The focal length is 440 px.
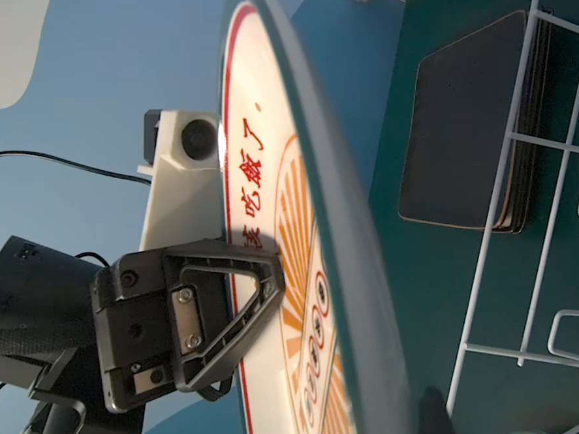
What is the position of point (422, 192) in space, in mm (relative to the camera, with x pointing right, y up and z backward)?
(162, 28, -507)

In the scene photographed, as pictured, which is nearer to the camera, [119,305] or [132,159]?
[119,305]

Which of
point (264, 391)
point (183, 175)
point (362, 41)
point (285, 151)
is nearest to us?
point (285, 151)

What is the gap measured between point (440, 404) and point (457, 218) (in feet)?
1.237

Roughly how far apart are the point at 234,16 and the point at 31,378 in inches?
10.49

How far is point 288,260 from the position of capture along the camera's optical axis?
0.186 metres

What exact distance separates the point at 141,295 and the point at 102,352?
27mm

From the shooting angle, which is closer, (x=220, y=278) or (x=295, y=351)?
(x=295, y=351)

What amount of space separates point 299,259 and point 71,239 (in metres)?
0.648

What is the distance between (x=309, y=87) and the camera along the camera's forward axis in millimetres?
87

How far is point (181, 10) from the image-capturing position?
71.2cm

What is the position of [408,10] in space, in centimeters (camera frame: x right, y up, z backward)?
(20.4, 33.5, -70.0)

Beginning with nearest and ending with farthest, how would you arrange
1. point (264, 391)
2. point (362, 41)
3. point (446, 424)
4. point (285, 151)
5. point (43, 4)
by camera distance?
point (446, 424) < point (285, 151) < point (264, 391) < point (43, 4) < point (362, 41)

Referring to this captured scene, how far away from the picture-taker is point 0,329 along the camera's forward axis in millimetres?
304

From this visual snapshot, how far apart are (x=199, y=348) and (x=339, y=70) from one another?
2.070ft

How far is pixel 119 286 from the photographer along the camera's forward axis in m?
0.236

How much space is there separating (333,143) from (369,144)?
0.741 m

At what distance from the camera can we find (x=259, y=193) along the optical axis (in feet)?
0.651

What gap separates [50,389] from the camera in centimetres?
32.7

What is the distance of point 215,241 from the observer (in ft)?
0.793

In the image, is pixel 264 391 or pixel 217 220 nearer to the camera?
pixel 264 391

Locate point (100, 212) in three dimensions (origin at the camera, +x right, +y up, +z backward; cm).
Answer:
(-26.7, 1.3, -73.9)

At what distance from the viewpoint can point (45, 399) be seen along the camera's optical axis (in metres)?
0.329
